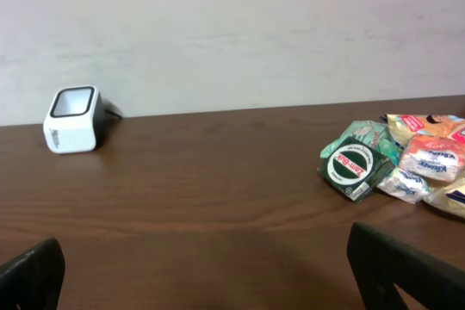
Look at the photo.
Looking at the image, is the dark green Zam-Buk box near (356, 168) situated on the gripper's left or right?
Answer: right
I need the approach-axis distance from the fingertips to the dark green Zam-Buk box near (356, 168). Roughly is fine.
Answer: approx. 23 centimetres
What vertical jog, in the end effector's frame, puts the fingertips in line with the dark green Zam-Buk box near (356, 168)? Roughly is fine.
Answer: 8 centimetres down
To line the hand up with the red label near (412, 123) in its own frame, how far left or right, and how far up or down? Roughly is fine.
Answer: 28 centimetres right, 4 centimetres down
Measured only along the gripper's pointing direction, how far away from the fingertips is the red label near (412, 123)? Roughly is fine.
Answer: approx. 28 centimetres
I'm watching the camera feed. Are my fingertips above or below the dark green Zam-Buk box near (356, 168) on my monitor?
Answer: below
